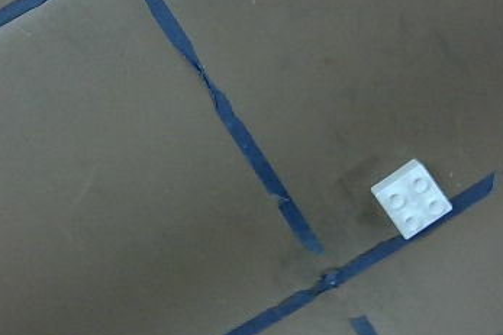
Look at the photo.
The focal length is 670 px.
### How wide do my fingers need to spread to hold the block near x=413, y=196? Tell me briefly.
Approximately 32 millimetres.

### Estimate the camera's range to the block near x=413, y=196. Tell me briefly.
It's 378 millimetres away.

